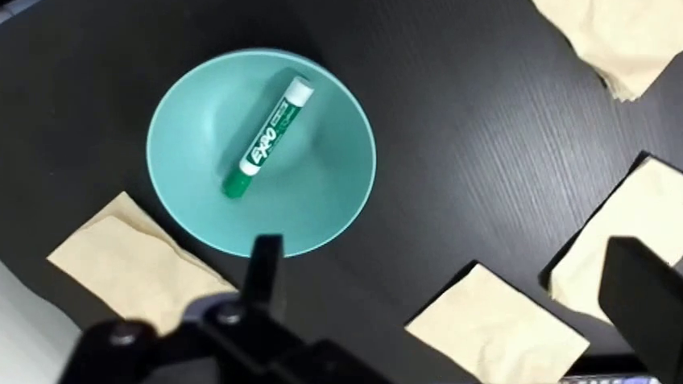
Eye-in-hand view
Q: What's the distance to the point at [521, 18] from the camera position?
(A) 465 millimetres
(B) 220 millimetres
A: A
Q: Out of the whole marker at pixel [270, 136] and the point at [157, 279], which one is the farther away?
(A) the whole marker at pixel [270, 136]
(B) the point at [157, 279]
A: B
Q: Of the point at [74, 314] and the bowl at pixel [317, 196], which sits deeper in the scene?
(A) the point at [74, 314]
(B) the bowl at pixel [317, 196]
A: A
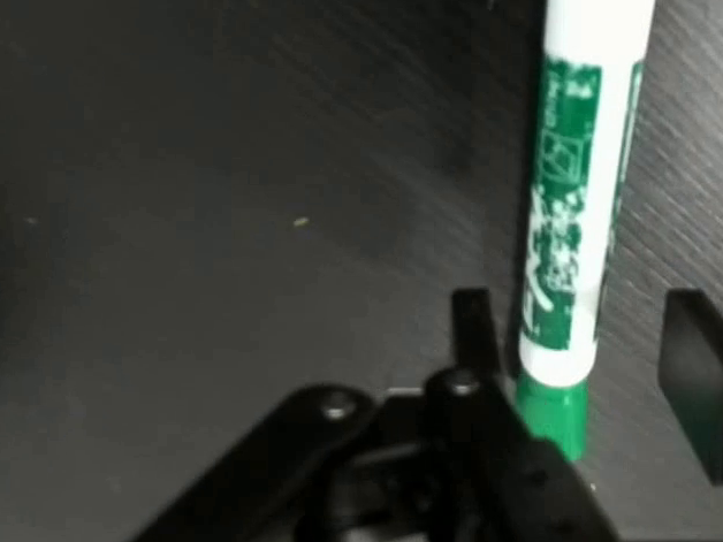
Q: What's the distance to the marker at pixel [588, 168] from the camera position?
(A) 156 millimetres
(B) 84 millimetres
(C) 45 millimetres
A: A
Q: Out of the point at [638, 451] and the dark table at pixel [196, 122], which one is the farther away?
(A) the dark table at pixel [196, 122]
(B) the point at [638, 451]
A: B
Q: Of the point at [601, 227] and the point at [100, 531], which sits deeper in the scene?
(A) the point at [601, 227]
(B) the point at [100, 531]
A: B
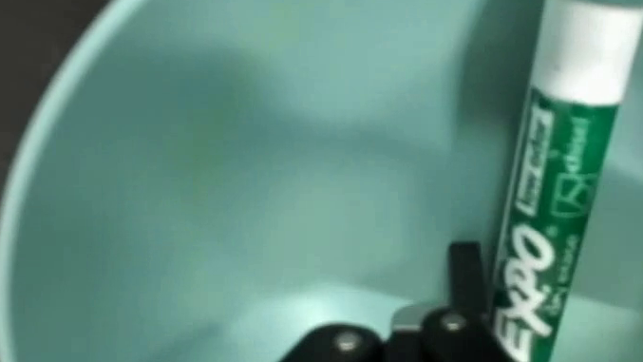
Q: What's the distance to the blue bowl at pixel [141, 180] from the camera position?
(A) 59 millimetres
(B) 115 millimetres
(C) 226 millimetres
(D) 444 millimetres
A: B
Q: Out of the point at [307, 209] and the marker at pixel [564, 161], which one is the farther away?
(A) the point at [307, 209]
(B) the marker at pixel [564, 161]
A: A
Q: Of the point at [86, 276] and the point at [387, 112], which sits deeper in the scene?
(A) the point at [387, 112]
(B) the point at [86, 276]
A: A
